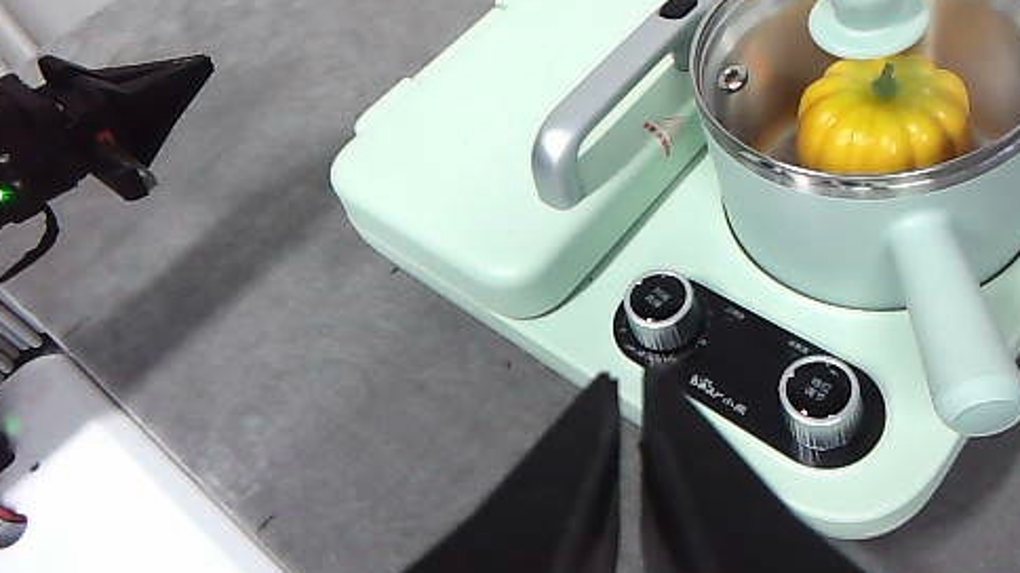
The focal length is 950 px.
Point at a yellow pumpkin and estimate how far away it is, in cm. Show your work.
Pixel: (892, 114)
Endpoints: (800, 118), (968, 110)
Size in the image = √((968 − 800)² + (118 − 110)²) = 168 px
Physical size ≈ 7.6 cm
Depth = focal length × physical size ÷ size in the image = 950 × 7.6 ÷ 168 = 43.0 cm
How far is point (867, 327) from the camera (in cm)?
42.6
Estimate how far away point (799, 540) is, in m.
0.081
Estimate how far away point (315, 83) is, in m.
0.728
